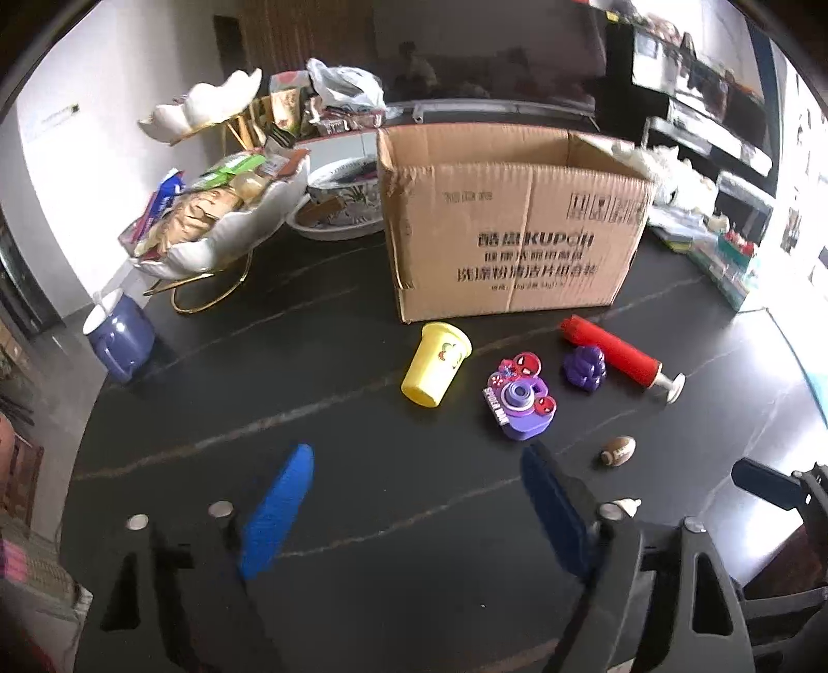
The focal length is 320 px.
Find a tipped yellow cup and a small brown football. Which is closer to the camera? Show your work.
Tipped yellow cup: at (436, 370), depth ≈ 23.0 cm
Small brown football: at (619, 451), depth ≈ 19.0 cm
Depths: 19.0 < 23.0
Closer to the camera: small brown football
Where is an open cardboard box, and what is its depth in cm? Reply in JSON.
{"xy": [513, 228], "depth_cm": 22.1}
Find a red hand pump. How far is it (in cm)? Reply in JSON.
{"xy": [614, 352], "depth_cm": 24.3}
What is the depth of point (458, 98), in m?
1.157
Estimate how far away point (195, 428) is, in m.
0.246
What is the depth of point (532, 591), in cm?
15.5
